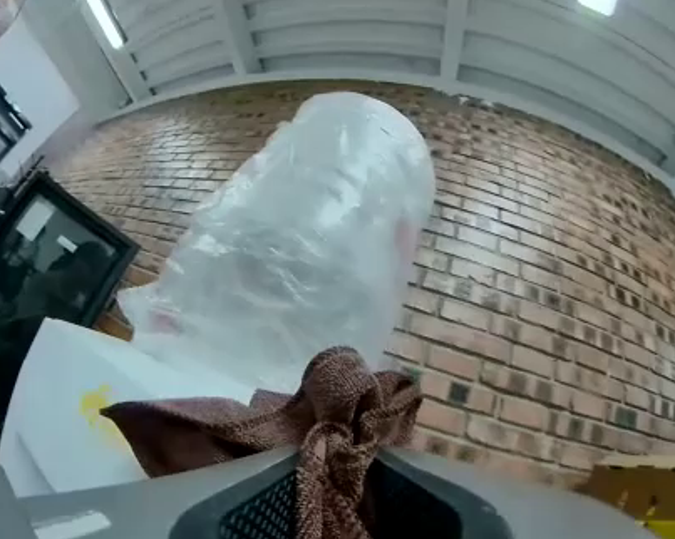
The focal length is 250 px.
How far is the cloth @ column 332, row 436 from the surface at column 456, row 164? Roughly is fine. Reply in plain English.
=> Going straight from the cloth @ column 332, row 436 to the surface at column 456, row 164 covers 967mm.
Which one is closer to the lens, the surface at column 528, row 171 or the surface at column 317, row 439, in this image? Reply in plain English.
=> Between the surface at column 317, row 439 and the surface at column 528, row 171, the nearer to the camera turns out to be the surface at column 317, row 439.
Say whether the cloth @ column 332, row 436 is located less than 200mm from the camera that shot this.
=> yes
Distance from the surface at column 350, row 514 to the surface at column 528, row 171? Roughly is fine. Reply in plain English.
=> The real-world distance between the surface at column 528, row 171 and the surface at column 350, row 514 is approximately 1133mm.
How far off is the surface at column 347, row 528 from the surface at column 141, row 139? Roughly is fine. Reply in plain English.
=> The direct distance between the surface at column 141, row 139 and the surface at column 347, row 528 works out to 2107mm.
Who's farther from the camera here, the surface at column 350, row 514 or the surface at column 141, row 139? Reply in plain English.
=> Given the surface at column 350, row 514 and the surface at column 141, row 139, the farther one from the lens is the surface at column 141, row 139.
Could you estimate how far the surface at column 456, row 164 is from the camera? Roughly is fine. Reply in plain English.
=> The camera's distance to the surface at column 456, row 164 comes out to 838mm.
